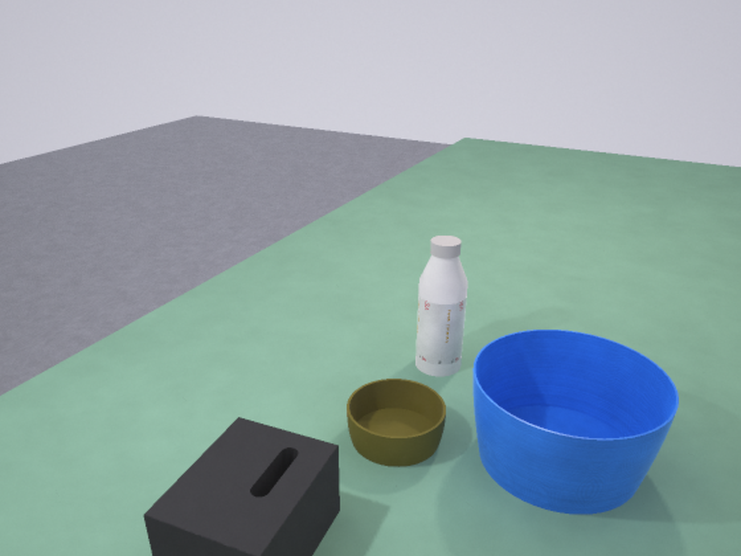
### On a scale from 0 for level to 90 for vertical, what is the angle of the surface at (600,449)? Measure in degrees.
86

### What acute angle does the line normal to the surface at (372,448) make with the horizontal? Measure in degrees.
6

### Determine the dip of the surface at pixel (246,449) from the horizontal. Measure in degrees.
0

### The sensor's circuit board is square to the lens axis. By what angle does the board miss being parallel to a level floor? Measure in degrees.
65

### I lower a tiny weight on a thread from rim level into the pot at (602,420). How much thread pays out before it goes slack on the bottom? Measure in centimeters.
7.9

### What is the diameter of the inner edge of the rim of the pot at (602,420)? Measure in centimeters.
15.7

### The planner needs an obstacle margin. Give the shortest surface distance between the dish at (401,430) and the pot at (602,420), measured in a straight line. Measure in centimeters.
2.5

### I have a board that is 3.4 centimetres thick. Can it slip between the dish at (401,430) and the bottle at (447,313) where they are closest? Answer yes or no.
yes

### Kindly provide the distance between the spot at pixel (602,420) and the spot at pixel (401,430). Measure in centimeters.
19.0

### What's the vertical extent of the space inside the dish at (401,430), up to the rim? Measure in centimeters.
3.1

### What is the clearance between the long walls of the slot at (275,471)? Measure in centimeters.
1.4

